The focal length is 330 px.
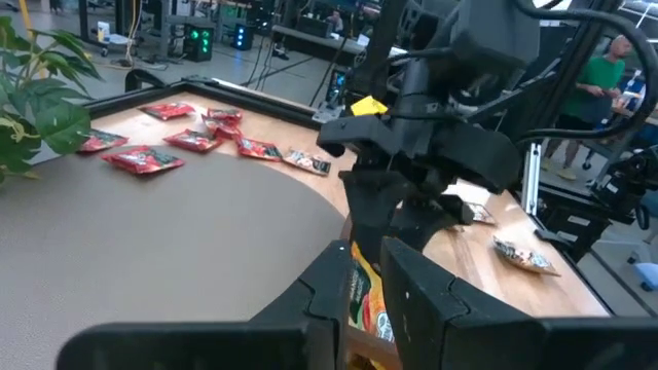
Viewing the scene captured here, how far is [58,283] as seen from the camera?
24.1cm

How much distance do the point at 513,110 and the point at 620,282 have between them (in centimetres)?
204.4

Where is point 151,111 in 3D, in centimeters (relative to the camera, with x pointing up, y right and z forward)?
(12.9, -30.4, 55.7)

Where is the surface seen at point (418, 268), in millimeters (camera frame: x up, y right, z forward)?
(-19, 21, 79)

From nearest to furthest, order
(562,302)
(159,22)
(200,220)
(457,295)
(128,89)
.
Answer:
1. (457,295)
2. (200,220)
3. (562,302)
4. (128,89)
5. (159,22)

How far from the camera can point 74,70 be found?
341mm

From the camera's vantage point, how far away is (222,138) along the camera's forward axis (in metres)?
0.539

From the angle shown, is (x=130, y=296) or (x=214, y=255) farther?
(x=214, y=255)

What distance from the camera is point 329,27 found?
3.878 ft

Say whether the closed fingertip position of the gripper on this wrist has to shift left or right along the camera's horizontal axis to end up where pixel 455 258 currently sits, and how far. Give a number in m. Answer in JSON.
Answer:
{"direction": "right", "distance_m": 0.143}

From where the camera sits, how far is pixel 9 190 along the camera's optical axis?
31.0 cm

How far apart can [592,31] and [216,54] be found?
5356 mm

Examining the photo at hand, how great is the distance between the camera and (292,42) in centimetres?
119.0

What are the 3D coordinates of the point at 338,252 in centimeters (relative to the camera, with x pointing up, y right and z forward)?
(-1.8, 0.2, 9.2)

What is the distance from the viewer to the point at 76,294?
23.6 centimetres

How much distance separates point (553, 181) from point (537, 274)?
434 mm

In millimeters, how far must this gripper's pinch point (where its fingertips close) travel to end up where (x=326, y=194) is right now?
359

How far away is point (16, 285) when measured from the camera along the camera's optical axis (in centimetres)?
23.1

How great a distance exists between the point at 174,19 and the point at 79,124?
5.036 metres

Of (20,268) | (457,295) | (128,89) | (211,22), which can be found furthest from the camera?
(211,22)

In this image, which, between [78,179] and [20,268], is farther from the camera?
[78,179]

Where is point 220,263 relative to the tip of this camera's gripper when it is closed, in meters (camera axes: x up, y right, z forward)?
(-0.049, -0.111, 0.191)

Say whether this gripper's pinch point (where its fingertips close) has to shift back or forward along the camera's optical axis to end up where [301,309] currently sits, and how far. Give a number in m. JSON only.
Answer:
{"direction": "back", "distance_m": 0.049}

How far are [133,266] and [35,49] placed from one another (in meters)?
0.242

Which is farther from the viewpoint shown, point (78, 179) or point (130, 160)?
point (130, 160)

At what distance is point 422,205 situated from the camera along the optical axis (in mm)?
309

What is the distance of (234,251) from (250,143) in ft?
0.837
